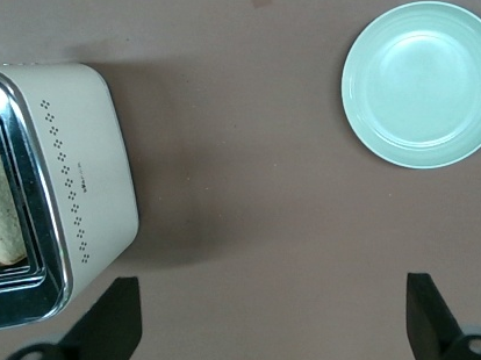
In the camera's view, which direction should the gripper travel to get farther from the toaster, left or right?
right

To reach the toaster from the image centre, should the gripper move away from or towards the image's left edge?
towards

